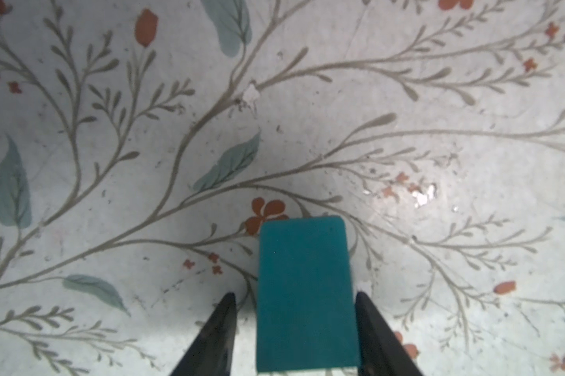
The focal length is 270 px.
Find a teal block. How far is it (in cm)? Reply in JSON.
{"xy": [305, 303], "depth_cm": 7.8}
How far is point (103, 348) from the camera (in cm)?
10.9
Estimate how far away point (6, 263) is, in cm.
9.9
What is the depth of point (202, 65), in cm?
8.1
